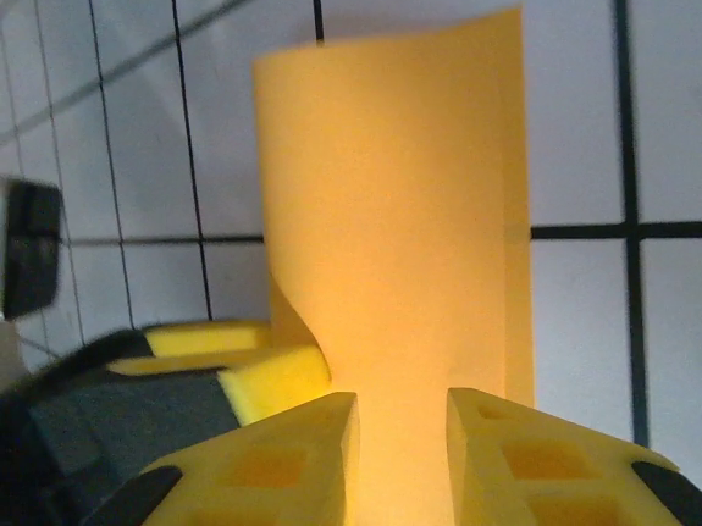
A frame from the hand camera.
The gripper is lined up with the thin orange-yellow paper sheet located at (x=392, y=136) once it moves 0.2 cm to the left and 3.3 cm up.
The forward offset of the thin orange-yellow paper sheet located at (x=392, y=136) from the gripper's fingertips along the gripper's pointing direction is 8.2 cm.
